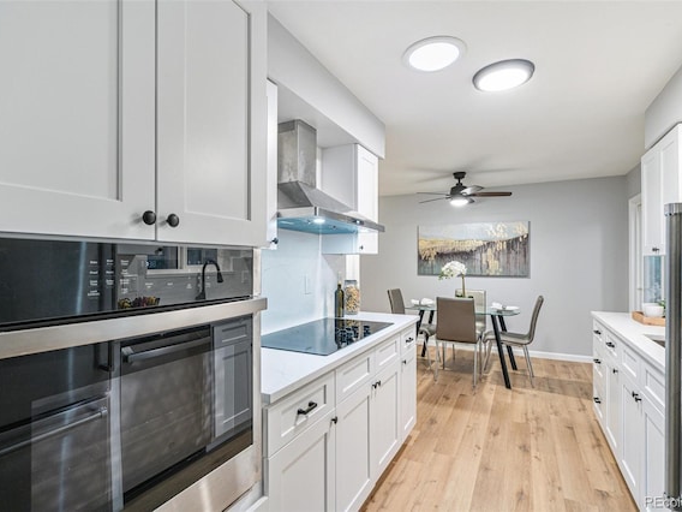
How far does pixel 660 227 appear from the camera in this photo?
256cm

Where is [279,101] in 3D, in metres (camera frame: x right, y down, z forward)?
(-0.33, -0.83, 1.98)

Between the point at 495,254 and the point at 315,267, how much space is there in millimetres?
3716

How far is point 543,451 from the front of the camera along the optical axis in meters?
2.71

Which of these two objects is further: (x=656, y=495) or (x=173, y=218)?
(x=656, y=495)

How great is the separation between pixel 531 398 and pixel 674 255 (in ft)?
11.7

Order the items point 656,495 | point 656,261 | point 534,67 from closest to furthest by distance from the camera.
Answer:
point 656,495 → point 534,67 → point 656,261

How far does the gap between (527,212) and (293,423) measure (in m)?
5.03

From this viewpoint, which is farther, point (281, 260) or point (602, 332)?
point (602, 332)

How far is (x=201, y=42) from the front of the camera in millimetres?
935

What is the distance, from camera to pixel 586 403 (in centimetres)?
360

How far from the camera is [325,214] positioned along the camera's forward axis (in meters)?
1.81

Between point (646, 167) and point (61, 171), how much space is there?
3.60 meters

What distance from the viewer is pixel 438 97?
2.50 meters

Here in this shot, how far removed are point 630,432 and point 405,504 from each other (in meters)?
1.35

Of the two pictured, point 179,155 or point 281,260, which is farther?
point 281,260

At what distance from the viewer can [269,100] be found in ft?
5.46

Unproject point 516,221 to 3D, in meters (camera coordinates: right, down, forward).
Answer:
(2.54, -0.49, 5.37)

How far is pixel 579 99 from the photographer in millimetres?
2534

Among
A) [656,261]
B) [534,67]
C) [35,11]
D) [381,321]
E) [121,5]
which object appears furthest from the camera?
[656,261]

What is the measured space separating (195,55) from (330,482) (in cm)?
168

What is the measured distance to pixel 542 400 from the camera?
3.66 m

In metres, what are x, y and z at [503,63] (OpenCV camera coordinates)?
(0.89, -1.06, 2.04)
